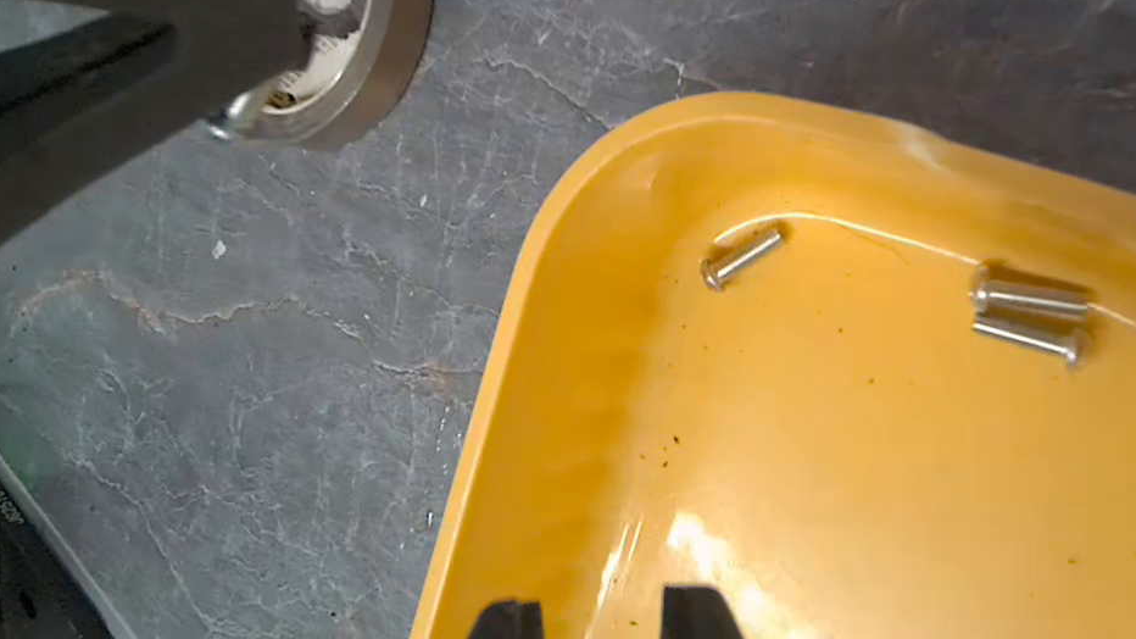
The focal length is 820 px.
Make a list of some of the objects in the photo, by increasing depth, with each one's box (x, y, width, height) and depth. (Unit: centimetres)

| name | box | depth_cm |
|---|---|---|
| metal screw | [971, 262, 120, 58] | 19.1 |
| metal screw | [701, 221, 86, 70] | 22.1 |

